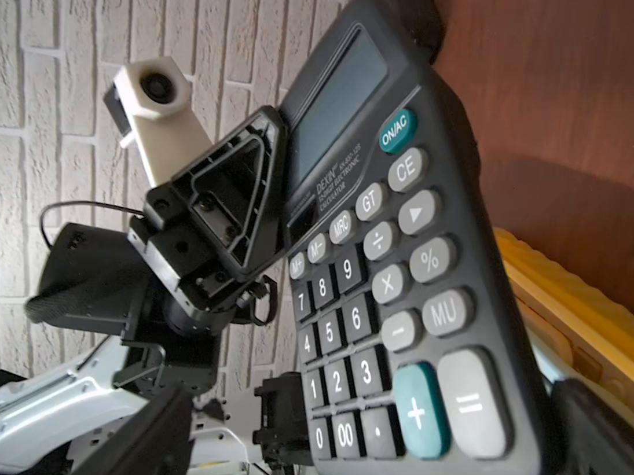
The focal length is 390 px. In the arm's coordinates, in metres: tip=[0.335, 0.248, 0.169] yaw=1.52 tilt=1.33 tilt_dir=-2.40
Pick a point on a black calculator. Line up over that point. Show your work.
Black calculator: at (425, 398)
Where the gripper would land: (472, 398)
Offset right in the image ≈ -0.016 m
Offset up in the image ≈ -0.003 m
Image right, in the arm's axes = (cos(yaw), sin(yaw)) = (cos(1.52), sin(1.52)) = (0.051, 0.999)
Image up, in the arm's axes = (-sin(yaw), cos(yaw)) = (-0.999, 0.051)
Move = offset right · image right + offset up · image up = -0.016 · (0.051, 0.999) + (-0.003) · (-0.999, 0.051) = (0.002, -0.016) m
New position = tip + move = (0.335, 0.248) + (0.002, -0.016) = (0.337, 0.232) m
Distance to move = √(0.002² + (-0.016)²) = 0.016 m
Lined up before moving (within 0.02 m)? 0.016 < 0.02, so yes
